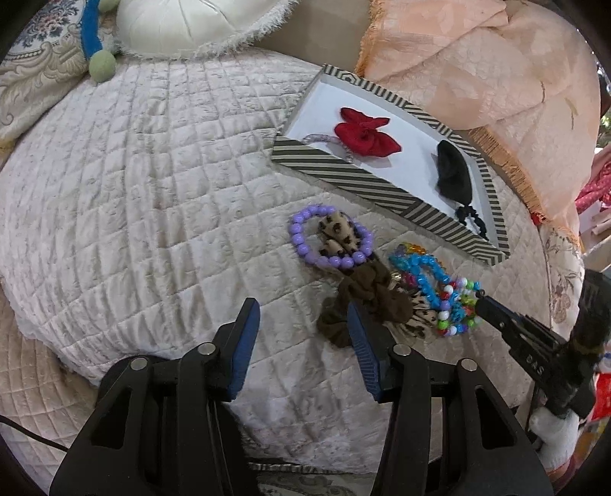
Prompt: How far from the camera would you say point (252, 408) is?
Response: 138 millimeters

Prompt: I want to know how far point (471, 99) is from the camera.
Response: 303 millimeters

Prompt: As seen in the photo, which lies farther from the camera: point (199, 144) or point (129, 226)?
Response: point (199, 144)

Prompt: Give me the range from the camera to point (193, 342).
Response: 144 millimeters

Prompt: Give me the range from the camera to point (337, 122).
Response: 273 millimeters

